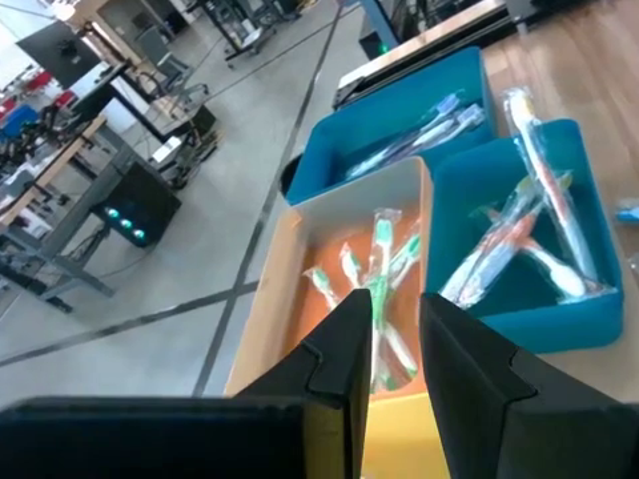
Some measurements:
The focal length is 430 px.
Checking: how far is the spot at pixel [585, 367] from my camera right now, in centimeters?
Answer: 27.3cm.
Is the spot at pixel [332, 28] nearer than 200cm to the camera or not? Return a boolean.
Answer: False
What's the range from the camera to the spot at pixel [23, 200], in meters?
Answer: 3.088m.
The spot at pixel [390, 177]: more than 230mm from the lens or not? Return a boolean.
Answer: True
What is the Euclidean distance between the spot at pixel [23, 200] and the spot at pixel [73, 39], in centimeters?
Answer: 166.0cm.
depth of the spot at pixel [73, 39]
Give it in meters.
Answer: 3.878m.
